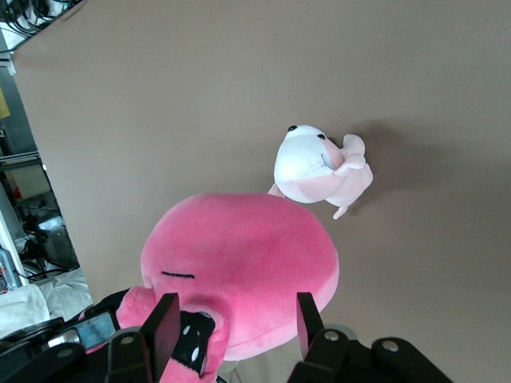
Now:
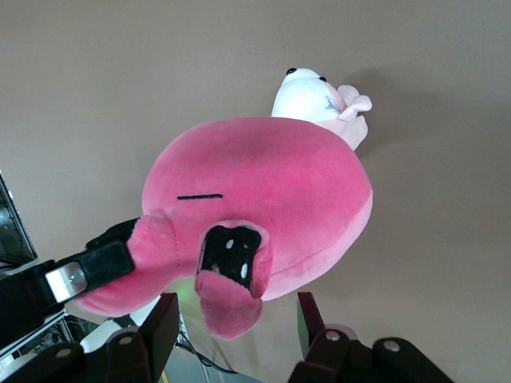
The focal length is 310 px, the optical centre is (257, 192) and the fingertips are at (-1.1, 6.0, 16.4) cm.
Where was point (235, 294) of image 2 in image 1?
[183, 377]
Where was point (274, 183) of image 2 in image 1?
[237, 268]
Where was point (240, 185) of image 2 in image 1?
[209, 269]
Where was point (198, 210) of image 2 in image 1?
[175, 286]
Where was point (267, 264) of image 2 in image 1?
[222, 343]
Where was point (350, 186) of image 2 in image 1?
[310, 269]
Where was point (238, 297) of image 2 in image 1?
[185, 378]
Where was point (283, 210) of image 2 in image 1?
[242, 293]
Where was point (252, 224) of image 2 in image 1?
[209, 311]
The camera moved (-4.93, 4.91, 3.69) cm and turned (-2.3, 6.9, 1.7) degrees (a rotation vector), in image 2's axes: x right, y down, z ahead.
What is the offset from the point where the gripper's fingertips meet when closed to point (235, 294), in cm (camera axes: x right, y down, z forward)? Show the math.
Match in image 1: (183, 377)
Lens distortion: small
With the camera's turn undone = (183, 377) rotated by (2.3, -6.9, -1.7) degrees = (150, 369)
Shift in x = 150 - 235 = -85 px
Pixels from centre = 150 - 257 = -107 px
Depth = (focal length * move right - pixels from centre * move ahead) / shift = (310 * (-4.93) - (-107) * 3.69) / (-85) = (-1528.3 - (-394.83)) / (-85) = -1133.47 / (-85) = 13.3 cm
Right of the camera = (x - centre x) * depth / focal length = (235 - 257) * 13.3 / 310 = -0.9 cm
Down from the camera = (y - centre y) * depth / focal length = (294 - 192) * 13.3 / 310 = 4.4 cm
From the fingertips = (right, down, depth) - fingertips = (-0.9, 4.4, 13.3) - (-1.1, 6.0, 16.4) = (0.2, -1.6, -3.1) cm
Between the fingers? no
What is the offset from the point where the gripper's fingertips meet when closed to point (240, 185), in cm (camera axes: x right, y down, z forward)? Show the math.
Match in image 1: (209, 269)
Lens distortion: small
With the camera's turn undone = (209, 269) rotated by (2.3, -6.9, -1.7) degrees = (173, 260)
Shift in y = 260 - 185 = 75 px
Pixels from centre = 260 - 192 = 68 px
Depth = (focal length * move down - pixels from centre * move ahead) / shift = (310 * 4.91 - 68 * 3.69) / 75 = (1522.1 - 250.92) / 75 = 1271.18 / 75 = 16.9 cm
Right of the camera = (x - centre x) * depth / focal length = (240 - 257) * 16.9 / 310 = -0.9 cm
Down from the camera = (y - centre y) * depth / focal length = (185 - 192) * 16.9 / 310 = -0.4 cm
From the fingertips = (right, down, depth) - fingertips = (-0.9, -0.4, 16.9) - (-1.1, 6.0, 16.4) = (0.2, -6.4, 0.5) cm
Between the fingers? no
